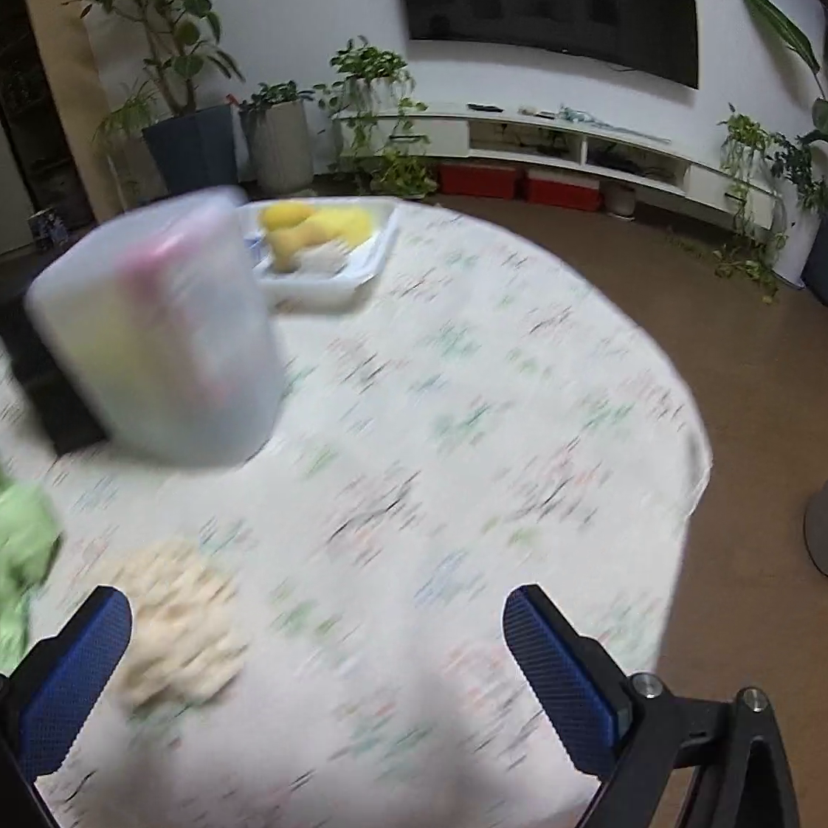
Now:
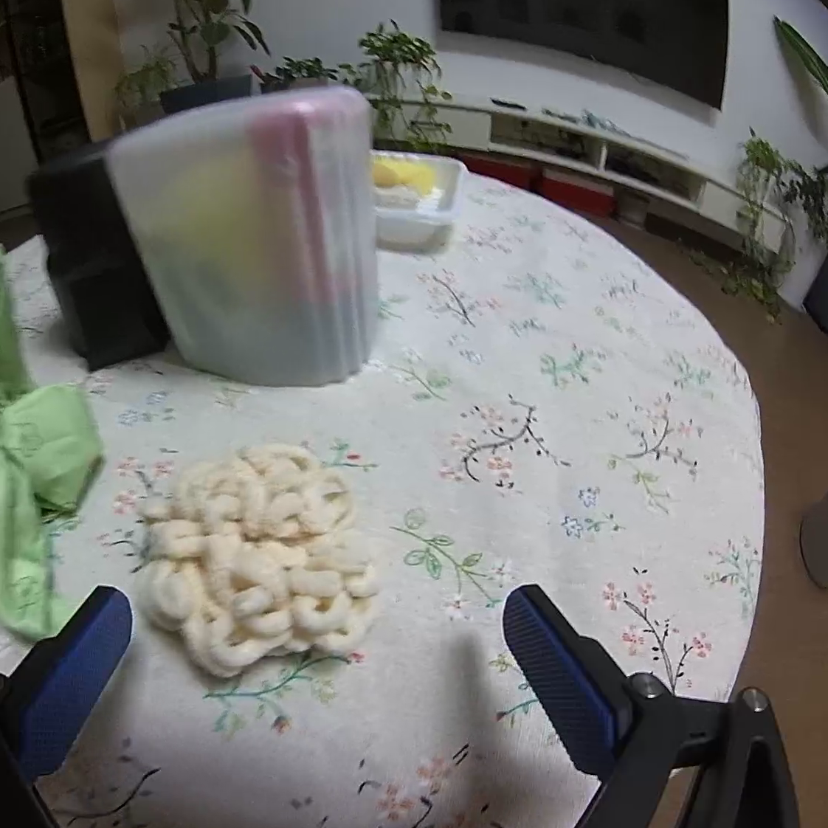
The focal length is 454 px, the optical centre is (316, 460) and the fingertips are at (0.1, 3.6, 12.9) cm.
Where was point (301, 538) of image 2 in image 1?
[176, 614]
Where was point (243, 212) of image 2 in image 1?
[133, 342]
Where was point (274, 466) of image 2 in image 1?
[156, 560]
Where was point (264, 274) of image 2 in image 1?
[160, 388]
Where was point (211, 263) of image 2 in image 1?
[122, 380]
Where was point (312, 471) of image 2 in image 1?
[188, 561]
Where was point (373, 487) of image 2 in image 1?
[253, 563]
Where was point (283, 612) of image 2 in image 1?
[160, 667]
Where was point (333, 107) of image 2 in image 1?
[190, 236]
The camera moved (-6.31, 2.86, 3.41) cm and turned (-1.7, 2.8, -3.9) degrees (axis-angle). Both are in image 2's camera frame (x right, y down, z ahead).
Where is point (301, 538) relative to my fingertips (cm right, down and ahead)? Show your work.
In image 1: (176, 614)
Lens distortion: too large to triangulate
Depth by eye ≈ 13.0 cm
Right of the camera = (x - centre x) × depth / focal length = (301 - 316) × 13.0 / 454 = -0.4 cm
Down from the camera = (y - centre y) × depth / focal length = (538 - 460) × 13.0 / 454 = 2.2 cm
Offset = (right, down, depth) - fingertips = (-0.4, 2.2, 13.0) - (0.1, 3.6, 12.9) = (-0.5, -1.4, 0.1) cm
Between the fingers? maybe
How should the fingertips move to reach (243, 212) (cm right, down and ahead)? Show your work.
In image 1: (133, 342)
Lens distortion: too large to triangulate
Depth by eye ≈ 14.9 cm
Right of the camera ≈ -2.7 cm
Down from the camera ≈ -9.3 cm
Offset = (right, down, depth) - fingertips = (-2.7, -9.3, 14.9) - (0.1, 3.6, 12.9) = (-2.8, -12.9, 2.0) cm
Between the fingers? no
